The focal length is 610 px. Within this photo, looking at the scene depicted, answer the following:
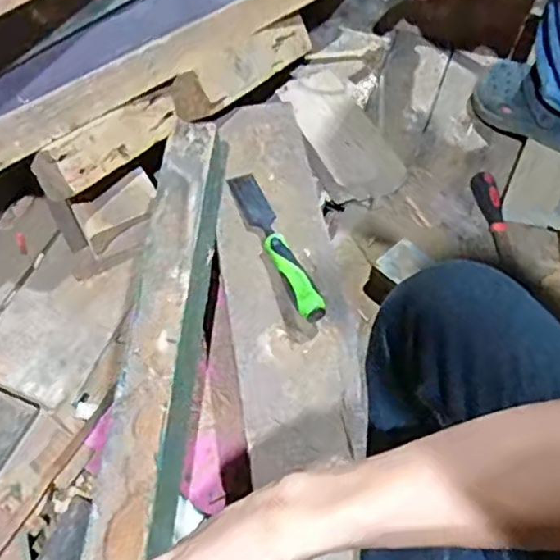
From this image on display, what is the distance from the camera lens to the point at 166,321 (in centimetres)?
62.0

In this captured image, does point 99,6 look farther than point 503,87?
No

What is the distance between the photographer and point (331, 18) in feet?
3.912

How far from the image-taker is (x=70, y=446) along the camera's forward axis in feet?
2.391

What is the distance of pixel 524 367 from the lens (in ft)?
1.245

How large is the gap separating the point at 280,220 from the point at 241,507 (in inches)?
19.89

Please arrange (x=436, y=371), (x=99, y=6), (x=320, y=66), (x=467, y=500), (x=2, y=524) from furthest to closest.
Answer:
1. (x=320, y=66)
2. (x=99, y=6)
3. (x=2, y=524)
4. (x=436, y=371)
5. (x=467, y=500)

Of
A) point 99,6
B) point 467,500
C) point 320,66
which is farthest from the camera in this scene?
point 320,66

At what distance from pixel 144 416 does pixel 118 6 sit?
645 millimetres

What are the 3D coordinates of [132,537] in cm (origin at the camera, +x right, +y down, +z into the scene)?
(-12.6, 22.0, 51.9)

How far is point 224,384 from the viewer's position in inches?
30.50

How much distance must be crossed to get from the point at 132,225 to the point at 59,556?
41.1 cm

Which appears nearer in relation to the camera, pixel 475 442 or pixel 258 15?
pixel 475 442

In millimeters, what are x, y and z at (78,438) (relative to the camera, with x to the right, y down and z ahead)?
(-242, 190, 735)

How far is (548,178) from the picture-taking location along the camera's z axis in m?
1.006

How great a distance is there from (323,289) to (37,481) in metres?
0.403

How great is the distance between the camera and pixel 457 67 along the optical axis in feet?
3.866

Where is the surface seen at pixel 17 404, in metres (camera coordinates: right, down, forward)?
(-0.321, 0.153, 0.751)

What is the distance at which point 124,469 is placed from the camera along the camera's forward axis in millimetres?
546

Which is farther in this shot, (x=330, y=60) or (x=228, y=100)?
(x=330, y=60)

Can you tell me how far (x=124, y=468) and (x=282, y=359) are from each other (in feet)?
0.755

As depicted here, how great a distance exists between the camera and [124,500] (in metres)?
0.532

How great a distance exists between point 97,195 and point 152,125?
0.126 metres
